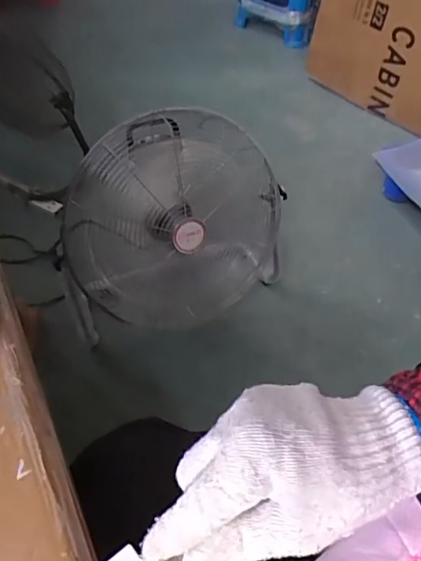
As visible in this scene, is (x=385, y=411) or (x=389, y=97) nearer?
(x=385, y=411)

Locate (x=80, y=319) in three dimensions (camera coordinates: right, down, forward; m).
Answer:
(-0.284, 0.085, 1.133)

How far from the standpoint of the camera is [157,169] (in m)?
1.100

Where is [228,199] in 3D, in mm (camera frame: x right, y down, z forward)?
(42, -188, 1204)

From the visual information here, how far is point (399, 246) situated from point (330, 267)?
0.230 meters

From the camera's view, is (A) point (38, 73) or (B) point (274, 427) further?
(A) point (38, 73)

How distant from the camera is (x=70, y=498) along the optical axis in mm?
313

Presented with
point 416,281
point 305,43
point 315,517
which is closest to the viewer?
point 315,517

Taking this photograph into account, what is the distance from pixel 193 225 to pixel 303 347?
462mm

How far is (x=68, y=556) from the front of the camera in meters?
0.286

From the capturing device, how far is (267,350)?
4.252ft

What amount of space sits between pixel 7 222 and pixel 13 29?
0.477 metres

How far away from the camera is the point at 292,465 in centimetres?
24.4

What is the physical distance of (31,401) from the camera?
0.343 metres

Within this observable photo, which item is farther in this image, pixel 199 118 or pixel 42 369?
pixel 42 369

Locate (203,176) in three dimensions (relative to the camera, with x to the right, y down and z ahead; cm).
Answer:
(-1.6, -22.8, 114.1)

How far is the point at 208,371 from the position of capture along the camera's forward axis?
121.9cm

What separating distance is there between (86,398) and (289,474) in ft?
3.057

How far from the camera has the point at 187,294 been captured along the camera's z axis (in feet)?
4.158

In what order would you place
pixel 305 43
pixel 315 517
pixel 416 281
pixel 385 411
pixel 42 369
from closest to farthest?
pixel 315 517 → pixel 385 411 → pixel 42 369 → pixel 416 281 → pixel 305 43

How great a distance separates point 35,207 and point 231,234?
0.556 metres

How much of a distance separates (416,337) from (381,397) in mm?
1141

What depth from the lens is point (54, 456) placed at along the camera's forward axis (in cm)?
32.7
